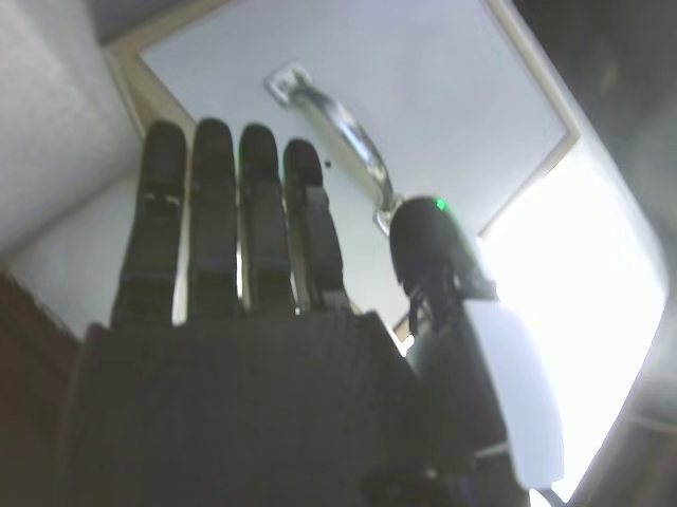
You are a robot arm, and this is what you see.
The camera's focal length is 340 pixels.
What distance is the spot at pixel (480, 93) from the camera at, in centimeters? About 28 centimeters.
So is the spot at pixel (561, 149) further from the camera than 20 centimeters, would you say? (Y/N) Y.
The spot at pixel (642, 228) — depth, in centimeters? About 60 centimeters.
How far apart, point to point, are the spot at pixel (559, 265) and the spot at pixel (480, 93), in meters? About 0.38 meters.
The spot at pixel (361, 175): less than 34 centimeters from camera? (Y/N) Y.
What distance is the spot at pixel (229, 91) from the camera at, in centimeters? About 22 centimeters.
